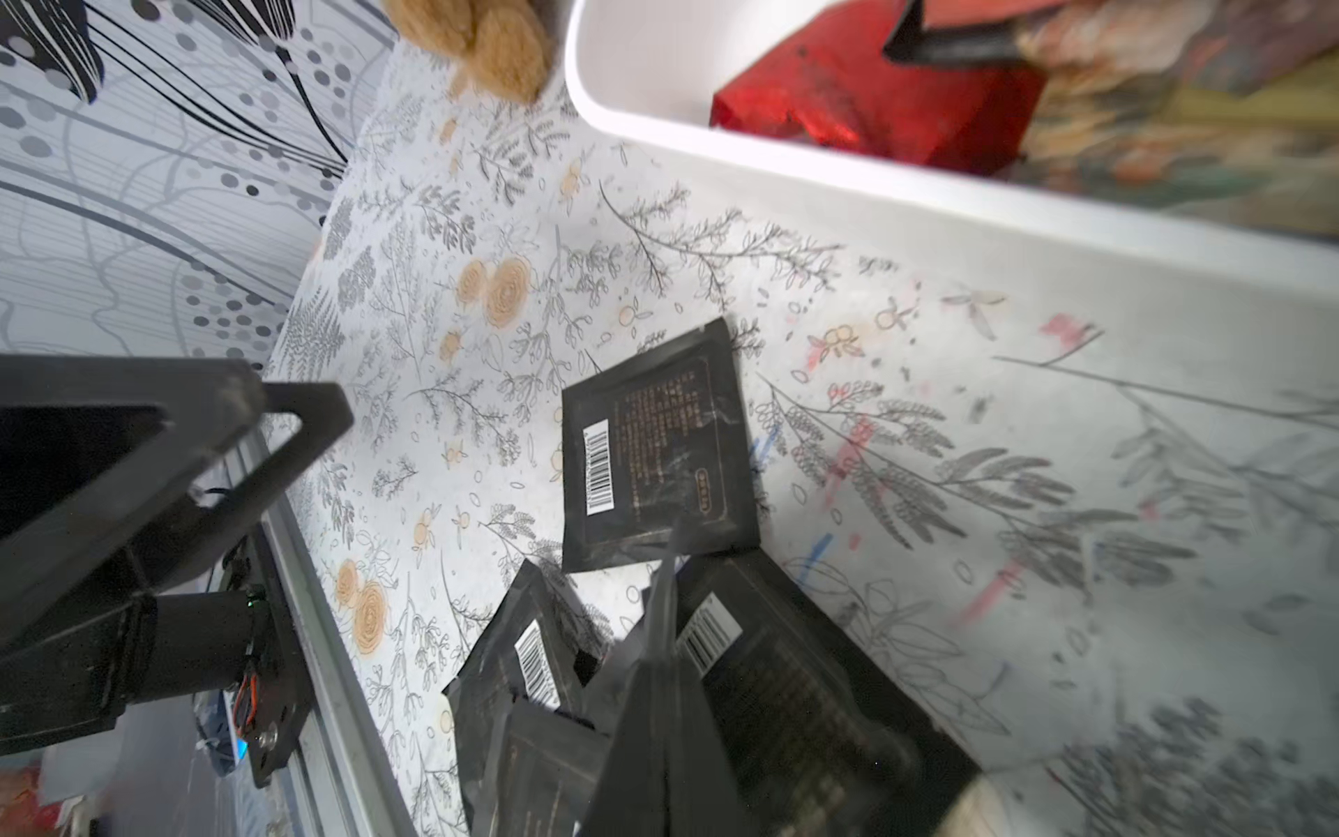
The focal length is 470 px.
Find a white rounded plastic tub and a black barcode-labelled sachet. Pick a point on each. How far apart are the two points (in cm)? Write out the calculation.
White rounded plastic tub: at (653, 54), depth ≈ 17.9 cm
Black barcode-labelled sachet: at (597, 434), depth ≈ 20.4 cm
Difference across the image ≈ 13.8 cm
Depth difference = 20.4 - 17.9 = 2.5 cm
Straight-line distance = sqrt(difference across the image^2 + depth difference^2) = sqrt(13.8^2 + 2.5^2) = 14.0 cm
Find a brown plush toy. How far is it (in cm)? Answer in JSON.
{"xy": [490, 33], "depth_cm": 26.3}
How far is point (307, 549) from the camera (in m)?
0.362
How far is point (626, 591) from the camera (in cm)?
18.6
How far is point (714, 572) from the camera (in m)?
0.156
